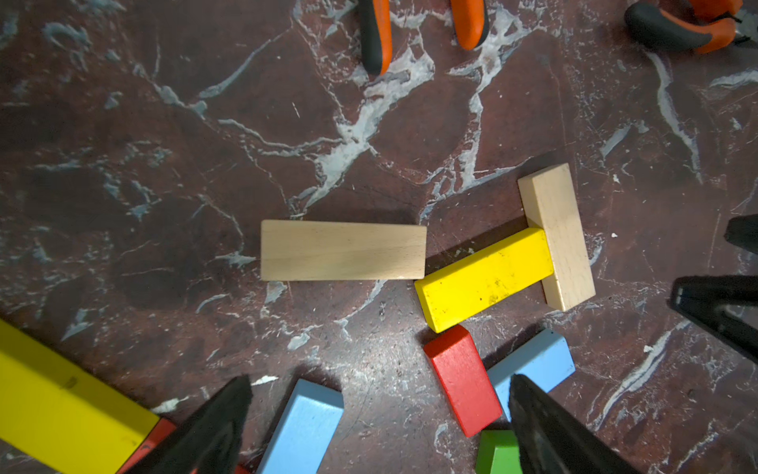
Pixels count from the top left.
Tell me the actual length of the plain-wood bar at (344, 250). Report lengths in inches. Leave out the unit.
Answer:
3.5
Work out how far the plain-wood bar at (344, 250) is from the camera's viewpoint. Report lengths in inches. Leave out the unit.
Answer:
5.7
